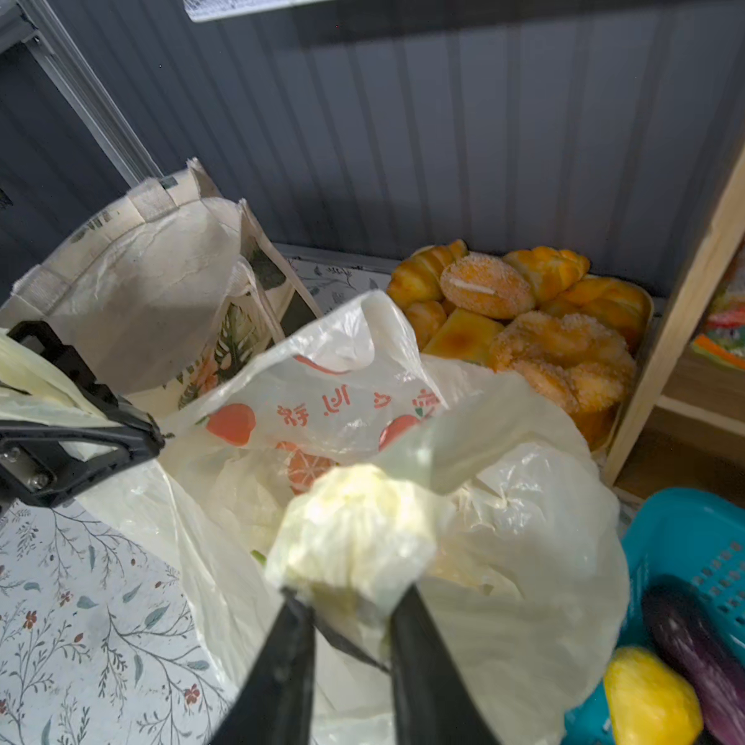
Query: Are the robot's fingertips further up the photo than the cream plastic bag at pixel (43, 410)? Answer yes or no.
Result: No.
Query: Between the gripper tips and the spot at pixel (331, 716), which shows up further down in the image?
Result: The spot at pixel (331, 716).
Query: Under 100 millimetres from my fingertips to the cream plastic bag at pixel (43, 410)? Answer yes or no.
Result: No.
